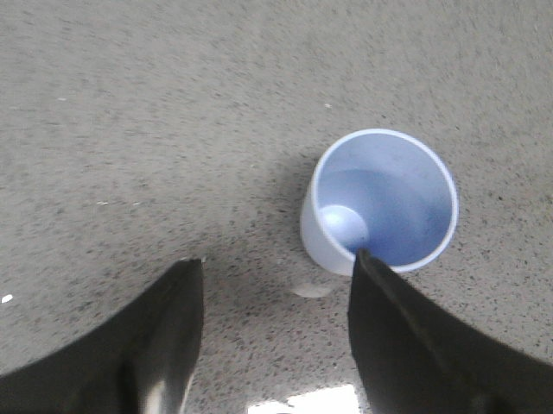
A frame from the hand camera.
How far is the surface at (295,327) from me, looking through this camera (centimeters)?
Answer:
About 29.8 centimeters.
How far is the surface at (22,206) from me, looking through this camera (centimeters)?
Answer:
About 30.6 centimeters.
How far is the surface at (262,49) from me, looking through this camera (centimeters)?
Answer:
About 37.0 centimeters.
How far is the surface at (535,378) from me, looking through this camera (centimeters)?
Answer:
About 6.4 centimeters.
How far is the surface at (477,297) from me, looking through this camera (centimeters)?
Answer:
About 31.8 centimeters.
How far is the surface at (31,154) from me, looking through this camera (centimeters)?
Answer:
About 31.9 centimeters.
